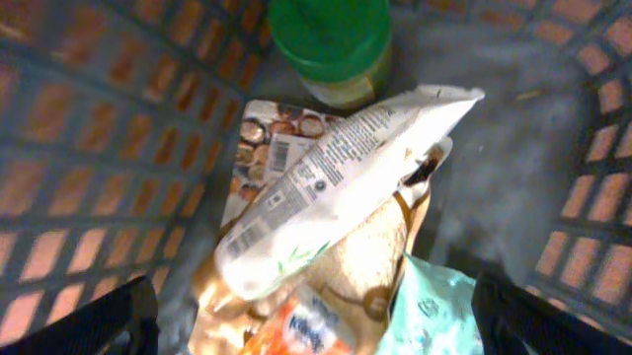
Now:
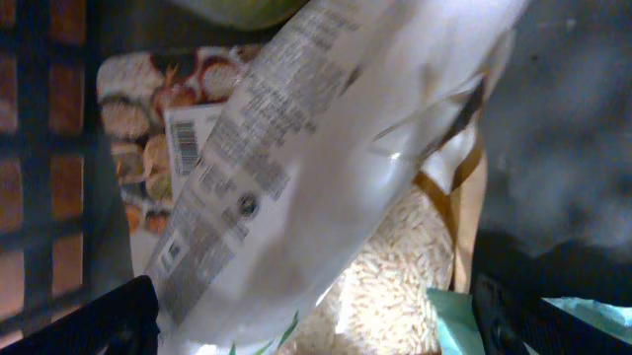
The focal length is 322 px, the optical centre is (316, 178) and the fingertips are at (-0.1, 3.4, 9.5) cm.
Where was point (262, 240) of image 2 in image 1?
[323, 201]
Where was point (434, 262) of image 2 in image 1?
[396, 240]
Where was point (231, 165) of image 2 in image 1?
[316, 167]
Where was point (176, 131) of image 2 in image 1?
[277, 145]
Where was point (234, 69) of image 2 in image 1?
[321, 124]
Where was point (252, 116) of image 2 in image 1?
[331, 148]
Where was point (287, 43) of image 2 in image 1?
[356, 123]
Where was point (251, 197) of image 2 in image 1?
[322, 183]
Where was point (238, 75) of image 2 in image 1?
[322, 127]
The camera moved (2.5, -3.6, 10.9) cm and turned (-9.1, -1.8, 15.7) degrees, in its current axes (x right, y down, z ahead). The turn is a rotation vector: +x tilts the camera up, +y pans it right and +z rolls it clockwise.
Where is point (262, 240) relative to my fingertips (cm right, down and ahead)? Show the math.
Match in image 1: (323, 201)
Lens distortion: small
With the camera's turn undone = (323, 201) rotated by (9.1, 1.8, -15.7) degrees = (332, 146)
Shift in y = 146 - 240 = -94 px
Pixels from centre = 146 - 178 = -32 px
Depth = (focal length * move down - pixels from centre * move ahead) / shift = (322 * (-3.6) - (-32) * 10.9) / (-94) = (-1159.2 - (-348.8)) / (-94) = -810.4 / (-94) = 8.6 cm
Right of the camera = (x - centre x) * depth / focal length = (262 - 316) * 8.6 / 322 = -1.4 cm
Down from the camera = (y - centre y) * depth / focal length = (240 - 178) * 8.6 / 322 = 1.7 cm
From the fingertips = (right, down, depth) - fingertips = (-1.4, 1.7, 8.6) - (-0.1, 3.4, 9.5) = (-1.3, -1.7, -0.9) cm
Would closing now pinch that exact spot? no
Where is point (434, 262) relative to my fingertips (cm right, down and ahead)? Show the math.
Match in image 1: (396, 240)
Lens distortion: small
With the camera's turn undone = (396, 240) rotated by (9.1, 1.8, -15.7) degrees = (413, 164)
Shift in y = 164 - 262 = -98 px
Pixels from centre = 164 - 178 = -14 px
Depth = (focal length * move down - pixels from centre * move ahead) / shift = (322 * (-3.6) - (-14) * 10.9) / (-98) = (-1159.2 - (-152.6)) / (-98) = -1006.6 / (-98) = 10.3 cm
Right of the camera = (x - centre x) * depth / focal length = (434 - 316) * 10.3 / 322 = 3.8 cm
Down from the camera = (y - centre y) * depth / focal length = (262 - 178) * 10.3 / 322 = 2.7 cm
From the fingertips = (right, down, depth) - fingertips = (3.8, 2.7, 10.3) - (-0.1, 3.4, 9.5) = (3.9, -0.7, 0.8) cm
Would closing now pinch that exact spot? maybe
